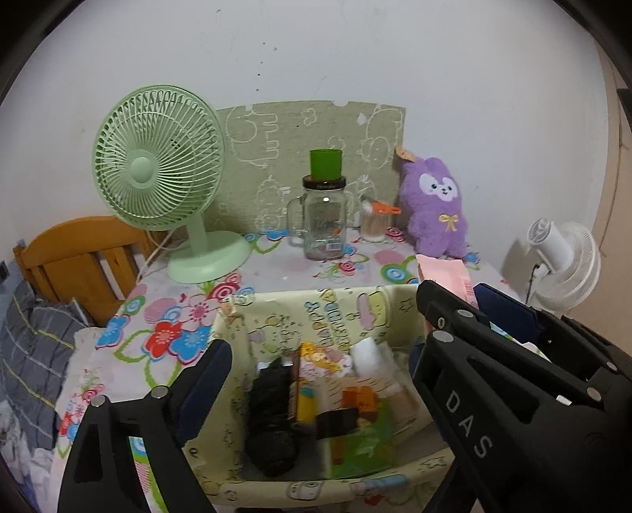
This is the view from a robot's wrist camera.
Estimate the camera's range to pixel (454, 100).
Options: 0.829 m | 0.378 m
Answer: 0.378 m
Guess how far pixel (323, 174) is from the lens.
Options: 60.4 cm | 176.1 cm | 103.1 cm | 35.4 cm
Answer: 35.4 cm
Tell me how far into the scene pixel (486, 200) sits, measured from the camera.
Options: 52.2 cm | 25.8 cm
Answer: 52.2 cm
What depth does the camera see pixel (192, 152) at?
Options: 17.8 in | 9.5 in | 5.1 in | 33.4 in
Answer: 9.5 in
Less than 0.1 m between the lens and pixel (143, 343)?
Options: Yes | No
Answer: No
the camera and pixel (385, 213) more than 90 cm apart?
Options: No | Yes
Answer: No
